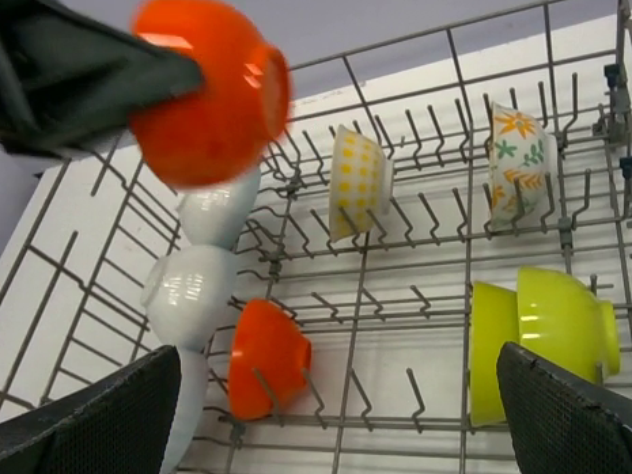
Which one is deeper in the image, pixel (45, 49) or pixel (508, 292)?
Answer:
Pixel (508, 292)
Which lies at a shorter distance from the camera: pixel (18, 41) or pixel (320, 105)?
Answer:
Pixel (18, 41)
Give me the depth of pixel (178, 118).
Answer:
27.2 centimeters
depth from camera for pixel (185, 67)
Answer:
26.2 centimeters
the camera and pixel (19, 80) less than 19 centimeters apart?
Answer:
No
